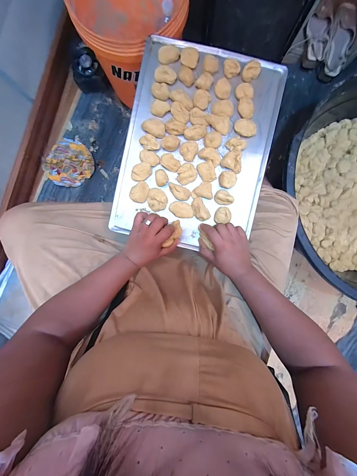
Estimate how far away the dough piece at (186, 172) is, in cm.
45.3
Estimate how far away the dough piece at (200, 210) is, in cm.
45.1
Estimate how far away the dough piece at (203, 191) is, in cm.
45.2
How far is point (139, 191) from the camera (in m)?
0.447
